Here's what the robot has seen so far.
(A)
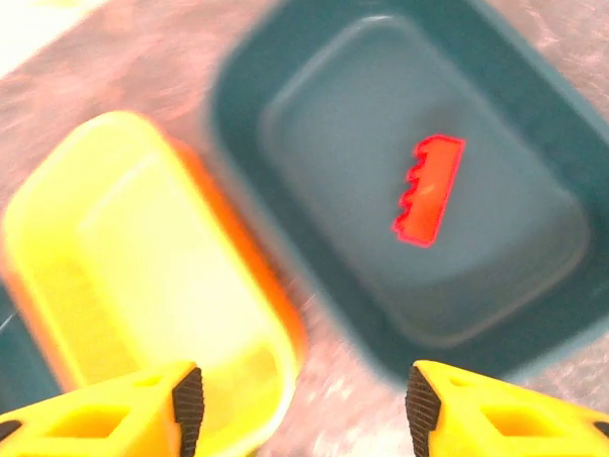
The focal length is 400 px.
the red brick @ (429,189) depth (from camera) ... 236 millimetres
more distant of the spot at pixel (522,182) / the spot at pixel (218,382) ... the spot at pixel (218,382)
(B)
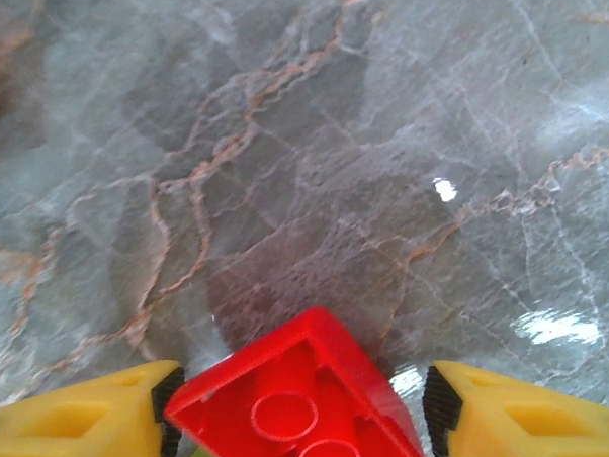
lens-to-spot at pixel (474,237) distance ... 86 millimetres
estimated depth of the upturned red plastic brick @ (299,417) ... 77 millimetres
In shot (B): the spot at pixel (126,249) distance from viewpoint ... 83 millimetres
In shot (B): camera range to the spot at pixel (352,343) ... 90 millimetres
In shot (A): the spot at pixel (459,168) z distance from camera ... 259 millimetres
